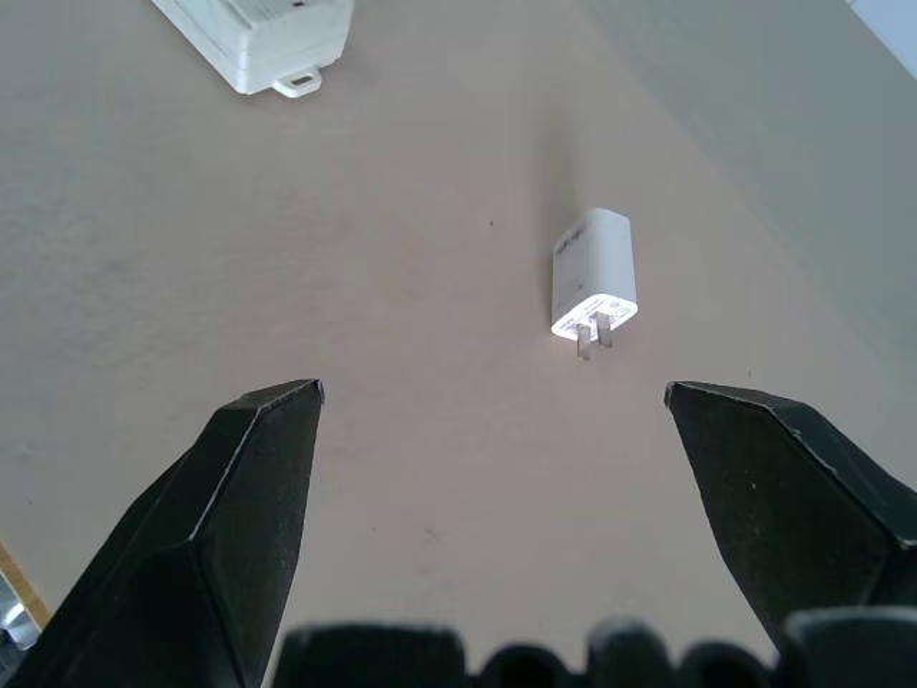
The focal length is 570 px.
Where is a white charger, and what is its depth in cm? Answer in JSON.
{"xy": [596, 280], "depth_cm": 23.8}
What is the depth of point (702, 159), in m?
0.410
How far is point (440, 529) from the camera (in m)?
0.214
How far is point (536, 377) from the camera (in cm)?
26.1
